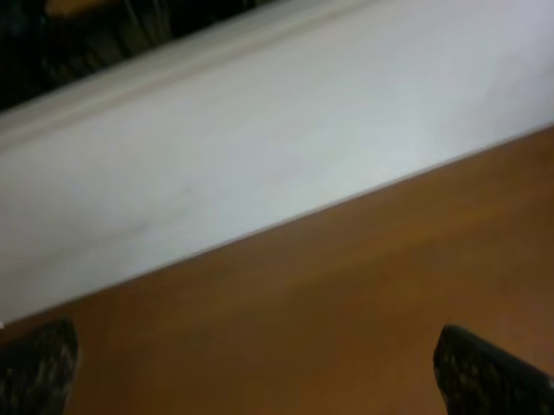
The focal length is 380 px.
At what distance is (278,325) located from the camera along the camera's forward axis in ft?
2.082

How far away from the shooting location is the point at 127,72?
50.3 cm

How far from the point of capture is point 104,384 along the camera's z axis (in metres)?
0.640

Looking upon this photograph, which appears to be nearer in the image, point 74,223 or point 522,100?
point 74,223

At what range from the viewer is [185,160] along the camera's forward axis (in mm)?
602

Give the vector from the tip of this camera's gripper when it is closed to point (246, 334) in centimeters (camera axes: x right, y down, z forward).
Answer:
(-4.9, 18.4, 54.3)

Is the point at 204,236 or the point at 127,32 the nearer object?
the point at 127,32

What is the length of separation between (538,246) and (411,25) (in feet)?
1.323

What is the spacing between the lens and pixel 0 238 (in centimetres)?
61.8

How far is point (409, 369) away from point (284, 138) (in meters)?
0.398

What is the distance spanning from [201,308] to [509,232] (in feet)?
1.824

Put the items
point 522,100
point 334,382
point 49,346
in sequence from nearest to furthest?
point 49,346 < point 334,382 < point 522,100

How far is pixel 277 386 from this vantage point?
1.876 ft

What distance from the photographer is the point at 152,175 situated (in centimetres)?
60.6

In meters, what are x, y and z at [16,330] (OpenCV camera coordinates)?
(-0.551, 0.260, 0.766)

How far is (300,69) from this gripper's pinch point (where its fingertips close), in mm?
501

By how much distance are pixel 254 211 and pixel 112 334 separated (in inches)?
14.18

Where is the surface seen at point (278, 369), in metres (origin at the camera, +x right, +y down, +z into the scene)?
(0.002, 0.255, 0.588)

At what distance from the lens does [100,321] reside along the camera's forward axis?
28.65 inches

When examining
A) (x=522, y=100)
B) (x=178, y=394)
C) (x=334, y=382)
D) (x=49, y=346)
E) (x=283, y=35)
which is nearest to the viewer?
(x=49, y=346)

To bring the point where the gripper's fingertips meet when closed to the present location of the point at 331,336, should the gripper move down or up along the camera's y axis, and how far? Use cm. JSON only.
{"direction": "down", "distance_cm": 17.2}

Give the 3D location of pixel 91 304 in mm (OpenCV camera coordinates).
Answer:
(-384, 202, 759)

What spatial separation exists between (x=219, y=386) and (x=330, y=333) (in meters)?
0.196

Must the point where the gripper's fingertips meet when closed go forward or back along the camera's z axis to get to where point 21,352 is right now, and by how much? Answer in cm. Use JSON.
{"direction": "back", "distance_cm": 2.3}

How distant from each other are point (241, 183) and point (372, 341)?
1.108 ft

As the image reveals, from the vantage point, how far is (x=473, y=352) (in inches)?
3.17
